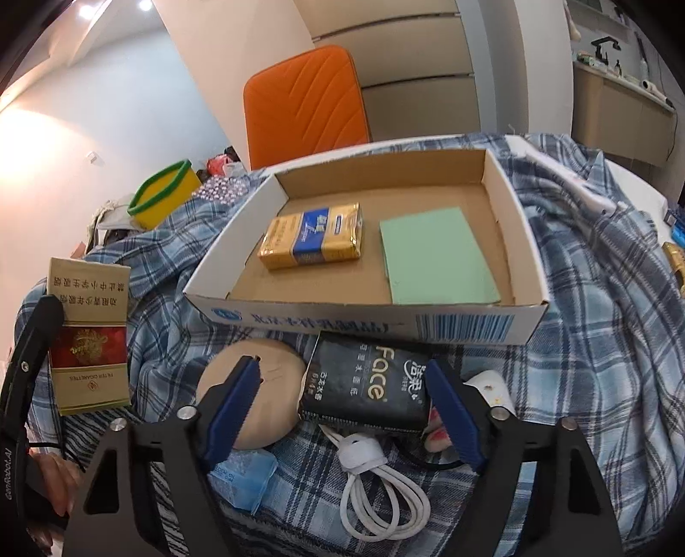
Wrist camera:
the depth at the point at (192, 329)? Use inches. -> 8.9 in.
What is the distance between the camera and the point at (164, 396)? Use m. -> 0.185 m.
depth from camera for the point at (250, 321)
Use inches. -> 7.1 in.
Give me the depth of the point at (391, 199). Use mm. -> 247 mm.
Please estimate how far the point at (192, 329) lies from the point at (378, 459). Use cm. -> 20.6 cm.
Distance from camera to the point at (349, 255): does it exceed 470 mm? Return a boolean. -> False
